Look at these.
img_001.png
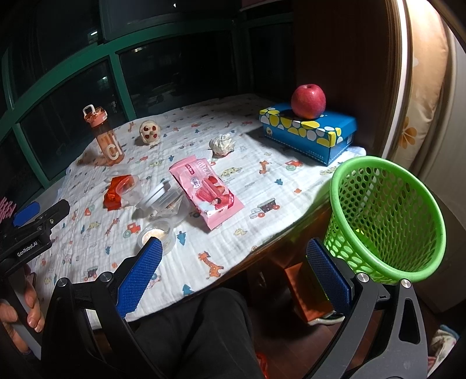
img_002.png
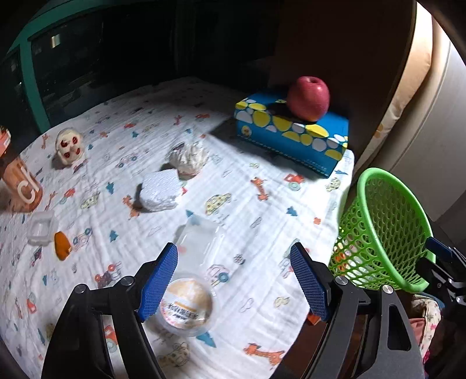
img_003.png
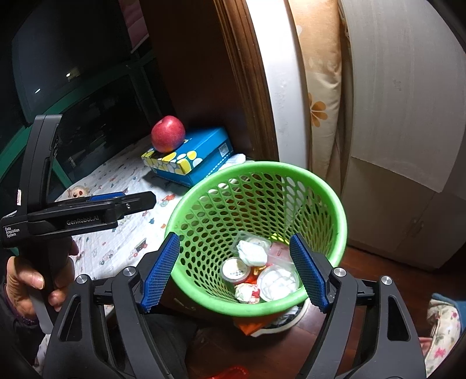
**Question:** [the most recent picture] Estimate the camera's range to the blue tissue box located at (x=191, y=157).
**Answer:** 0.372 m

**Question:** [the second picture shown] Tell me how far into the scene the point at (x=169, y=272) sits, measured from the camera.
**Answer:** 0.097 m

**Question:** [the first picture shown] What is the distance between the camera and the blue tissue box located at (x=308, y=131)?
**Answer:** 0.357 m

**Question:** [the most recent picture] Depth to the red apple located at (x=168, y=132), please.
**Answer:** 0.379 m

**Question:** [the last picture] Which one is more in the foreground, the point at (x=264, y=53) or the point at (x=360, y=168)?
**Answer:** the point at (x=264, y=53)

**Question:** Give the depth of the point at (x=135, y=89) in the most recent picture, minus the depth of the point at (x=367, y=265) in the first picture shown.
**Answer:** 0.598 m

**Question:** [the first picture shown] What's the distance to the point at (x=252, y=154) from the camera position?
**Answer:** 0.452 m

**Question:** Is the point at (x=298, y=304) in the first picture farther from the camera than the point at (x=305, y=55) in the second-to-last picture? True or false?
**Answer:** true

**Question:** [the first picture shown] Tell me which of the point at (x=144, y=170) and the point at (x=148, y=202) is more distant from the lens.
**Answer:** the point at (x=144, y=170)

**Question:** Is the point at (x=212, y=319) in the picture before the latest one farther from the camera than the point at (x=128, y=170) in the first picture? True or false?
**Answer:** false

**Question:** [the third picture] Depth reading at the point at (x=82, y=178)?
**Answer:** 0.685 m

